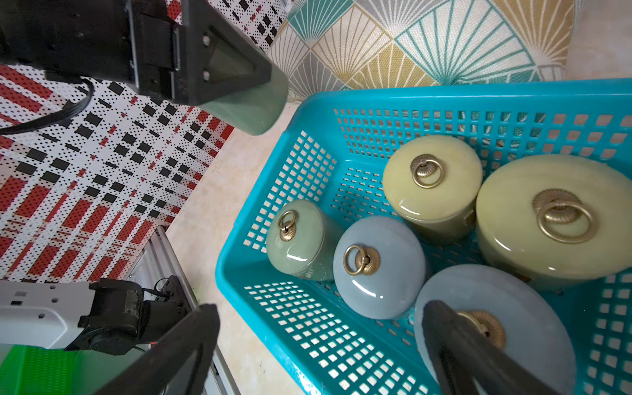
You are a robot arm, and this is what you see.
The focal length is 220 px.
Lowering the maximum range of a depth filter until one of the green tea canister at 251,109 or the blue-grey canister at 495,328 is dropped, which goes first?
the green tea canister

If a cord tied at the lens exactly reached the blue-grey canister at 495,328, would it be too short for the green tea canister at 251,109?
yes

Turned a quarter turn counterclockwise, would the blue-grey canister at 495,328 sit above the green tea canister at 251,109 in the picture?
yes

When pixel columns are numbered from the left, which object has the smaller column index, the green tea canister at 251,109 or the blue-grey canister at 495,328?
the green tea canister

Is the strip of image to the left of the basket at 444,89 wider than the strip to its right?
yes

